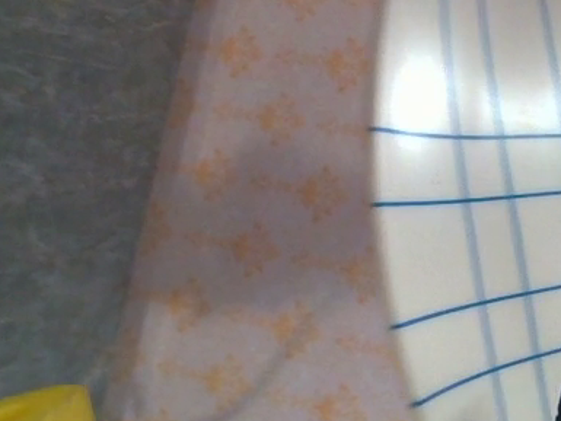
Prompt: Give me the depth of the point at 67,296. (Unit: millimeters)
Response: Estimated at 491 millimeters.

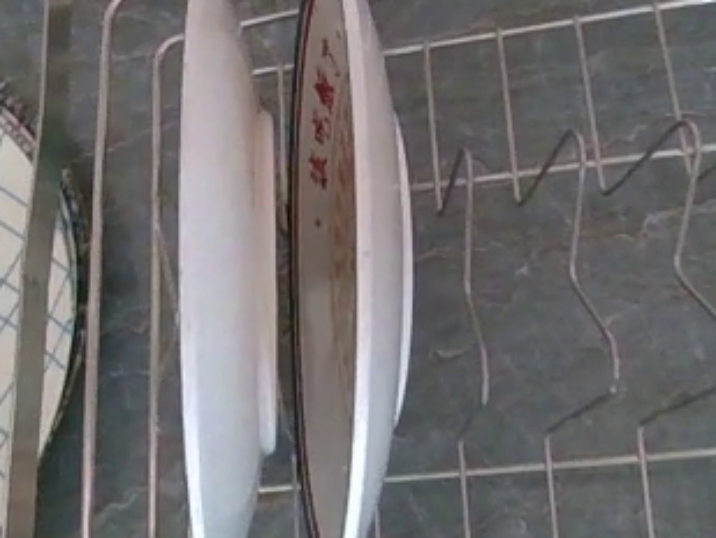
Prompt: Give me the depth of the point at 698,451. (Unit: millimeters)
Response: Estimated at 318 millimeters.

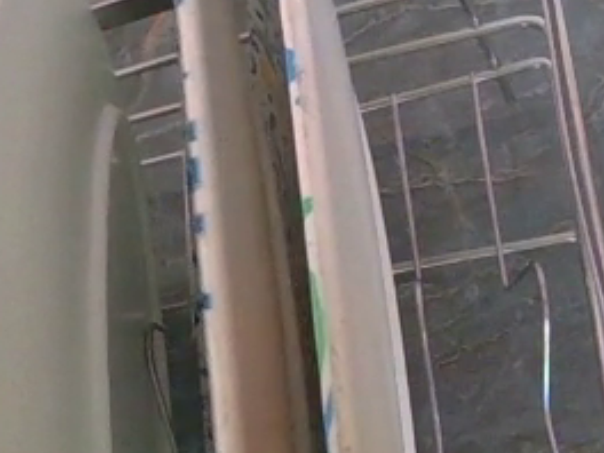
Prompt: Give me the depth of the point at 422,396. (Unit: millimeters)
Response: Estimated at 325 millimeters.

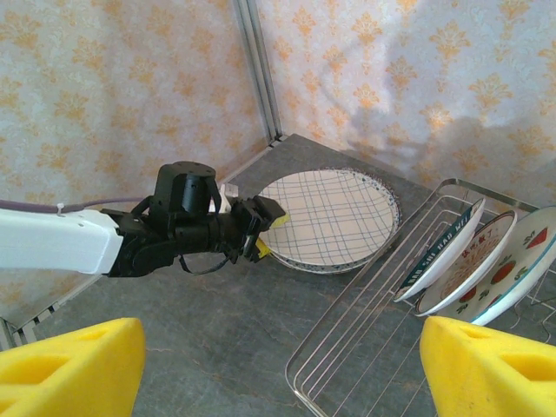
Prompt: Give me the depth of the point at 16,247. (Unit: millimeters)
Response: Estimated at 307 millimeters.

